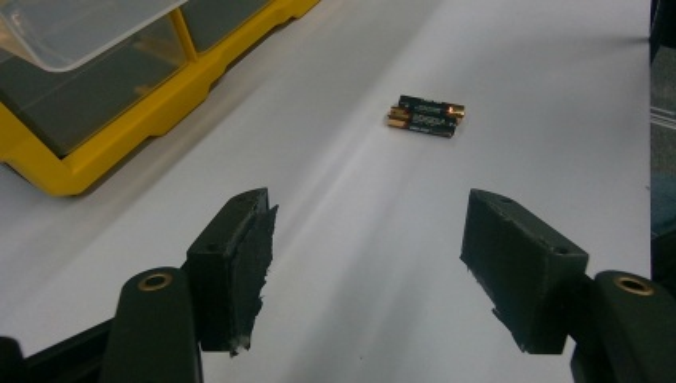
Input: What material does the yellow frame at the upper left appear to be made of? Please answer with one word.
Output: Plastic
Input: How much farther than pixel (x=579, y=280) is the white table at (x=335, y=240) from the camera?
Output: 5.6 inches farther.
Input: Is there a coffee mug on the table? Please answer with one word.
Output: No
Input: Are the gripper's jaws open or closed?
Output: The gripper's jaws are open.
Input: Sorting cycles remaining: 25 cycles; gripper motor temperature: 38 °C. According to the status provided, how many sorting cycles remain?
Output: 25 cycles remain.
